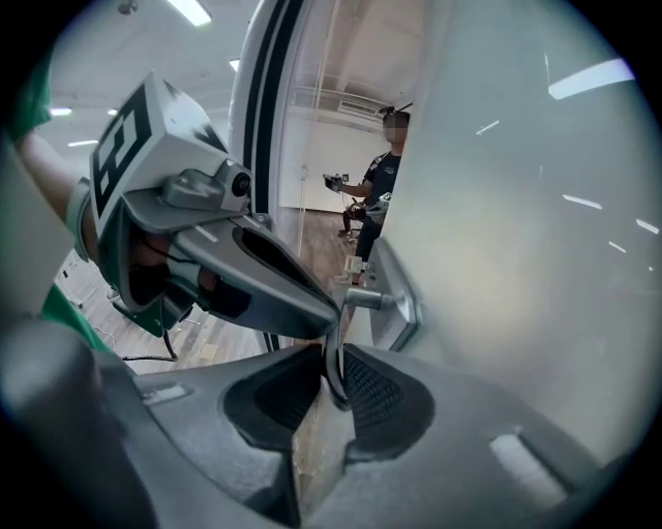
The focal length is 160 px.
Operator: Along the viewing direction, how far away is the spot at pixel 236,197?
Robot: 0.117 m or so.
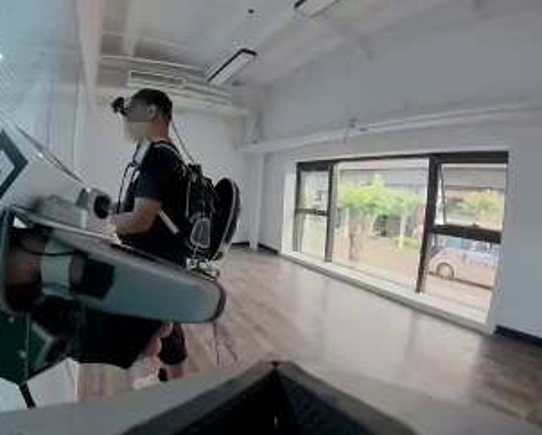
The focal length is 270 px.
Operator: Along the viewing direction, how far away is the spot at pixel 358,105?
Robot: 3.386 m or so.
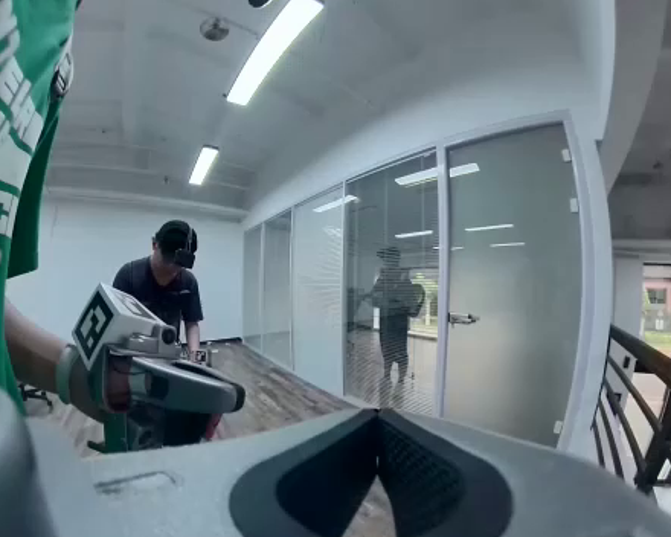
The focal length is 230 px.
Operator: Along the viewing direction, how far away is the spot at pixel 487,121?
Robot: 1.312 m or so.
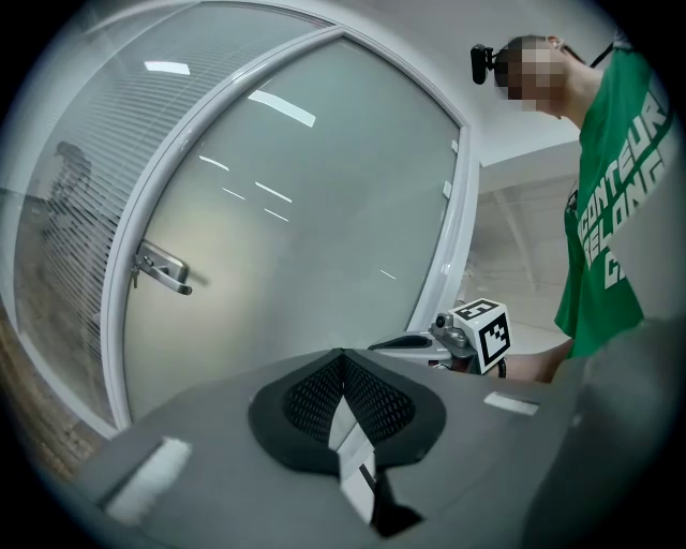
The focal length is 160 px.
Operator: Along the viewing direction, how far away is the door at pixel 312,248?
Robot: 0.443 m or so.
